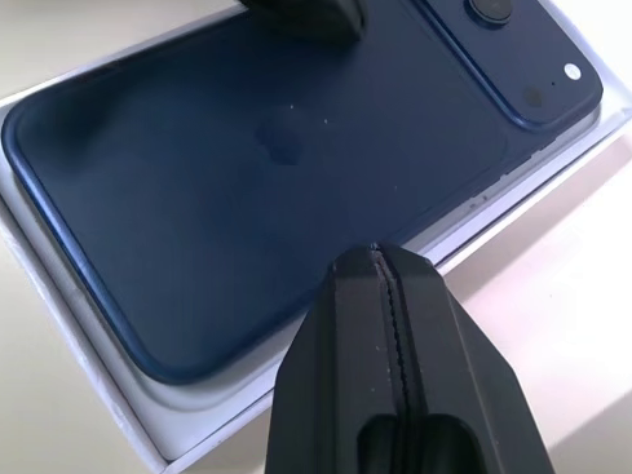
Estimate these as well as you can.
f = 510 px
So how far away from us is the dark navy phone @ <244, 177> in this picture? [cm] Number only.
11.5

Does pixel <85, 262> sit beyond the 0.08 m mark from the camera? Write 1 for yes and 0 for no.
1

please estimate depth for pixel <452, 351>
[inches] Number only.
2.6

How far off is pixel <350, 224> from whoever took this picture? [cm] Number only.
11.2

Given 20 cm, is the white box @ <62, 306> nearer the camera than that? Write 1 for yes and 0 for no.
1

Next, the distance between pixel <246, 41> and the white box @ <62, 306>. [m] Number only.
0.077

